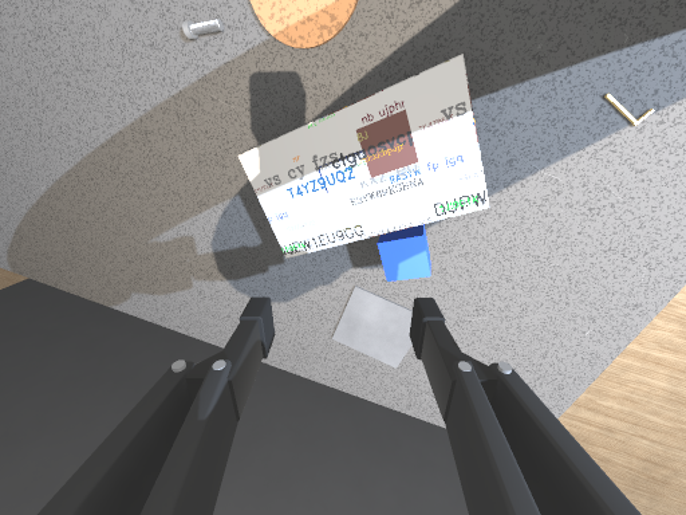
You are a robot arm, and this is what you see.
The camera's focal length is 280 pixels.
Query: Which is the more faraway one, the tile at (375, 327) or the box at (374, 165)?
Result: Between the tile at (375, 327) and the box at (374, 165), the one lying at greater depth is the tile.
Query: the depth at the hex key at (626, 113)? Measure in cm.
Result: The hex key at (626, 113) lies at roughly 20.2 centimeters from the camera.
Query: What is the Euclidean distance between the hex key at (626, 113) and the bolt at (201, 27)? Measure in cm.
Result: From the hex key at (626, 113) to the bolt at (201, 27) it is 34.6 centimeters.
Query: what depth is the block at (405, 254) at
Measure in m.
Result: Looking through the camera, the block at (405, 254) is about 0.253 meters away.
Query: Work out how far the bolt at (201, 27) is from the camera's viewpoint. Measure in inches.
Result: The bolt at (201, 27) has a depth from the camera of 9.6 inches.
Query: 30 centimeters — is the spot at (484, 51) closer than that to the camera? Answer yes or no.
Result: Yes.
